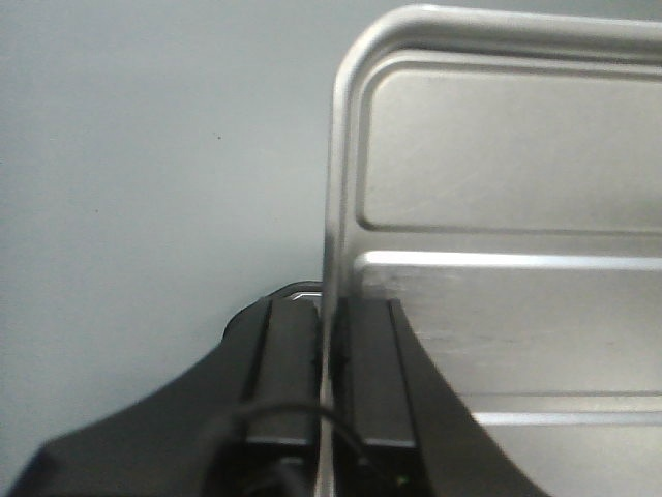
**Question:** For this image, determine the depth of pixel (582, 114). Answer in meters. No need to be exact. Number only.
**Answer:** 0.14

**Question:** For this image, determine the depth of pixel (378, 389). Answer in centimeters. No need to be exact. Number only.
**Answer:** 8

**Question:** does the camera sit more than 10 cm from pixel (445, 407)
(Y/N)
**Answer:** N

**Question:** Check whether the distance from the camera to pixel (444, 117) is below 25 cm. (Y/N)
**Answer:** Y

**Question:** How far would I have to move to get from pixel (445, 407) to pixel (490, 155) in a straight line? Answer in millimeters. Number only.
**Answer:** 87

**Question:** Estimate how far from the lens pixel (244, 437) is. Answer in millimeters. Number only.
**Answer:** 72

